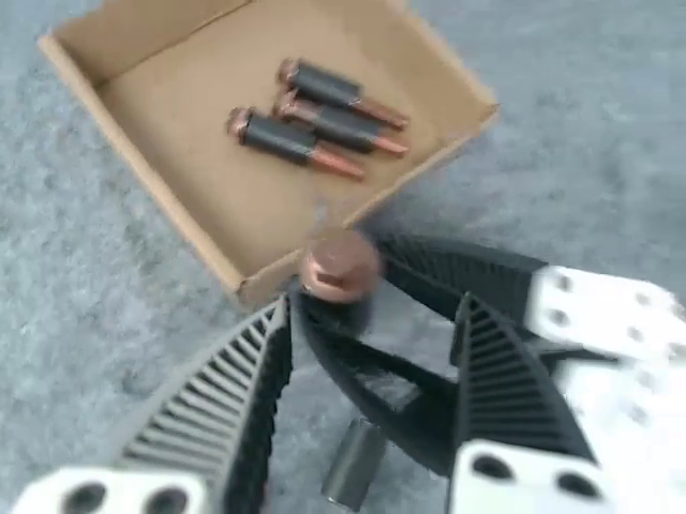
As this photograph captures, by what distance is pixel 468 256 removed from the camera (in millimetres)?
142

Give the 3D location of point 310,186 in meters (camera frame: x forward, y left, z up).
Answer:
(0.263, 0.018, 0.040)

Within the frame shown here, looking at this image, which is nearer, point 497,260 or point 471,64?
point 497,260

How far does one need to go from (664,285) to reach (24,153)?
345 millimetres

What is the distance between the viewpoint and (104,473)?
0.073 metres

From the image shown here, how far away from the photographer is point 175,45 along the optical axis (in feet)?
0.923

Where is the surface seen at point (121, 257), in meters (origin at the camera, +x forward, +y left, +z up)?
(0.239, 0.109, 0.001)

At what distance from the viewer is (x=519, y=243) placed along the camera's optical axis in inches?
10.12

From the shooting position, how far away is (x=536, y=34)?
317 mm

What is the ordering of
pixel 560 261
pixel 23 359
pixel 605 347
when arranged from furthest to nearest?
pixel 560 261 → pixel 23 359 → pixel 605 347

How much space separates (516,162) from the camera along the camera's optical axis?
0.276 metres

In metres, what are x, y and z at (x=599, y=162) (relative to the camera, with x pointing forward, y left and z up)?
(0.280, -0.148, 0.056)

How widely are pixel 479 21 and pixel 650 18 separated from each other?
122 mm

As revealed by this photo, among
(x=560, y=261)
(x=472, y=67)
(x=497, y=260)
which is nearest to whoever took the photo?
(x=497, y=260)

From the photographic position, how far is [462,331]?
4.42 inches

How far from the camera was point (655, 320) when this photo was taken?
120 millimetres

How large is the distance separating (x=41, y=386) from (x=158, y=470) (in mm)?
173

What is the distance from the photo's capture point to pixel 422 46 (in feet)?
0.861

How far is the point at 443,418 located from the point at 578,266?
169 millimetres

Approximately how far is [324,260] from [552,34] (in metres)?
0.282

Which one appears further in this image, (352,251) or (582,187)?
(582,187)

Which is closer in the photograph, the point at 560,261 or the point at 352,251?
the point at 352,251

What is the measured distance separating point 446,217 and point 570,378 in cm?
14.8
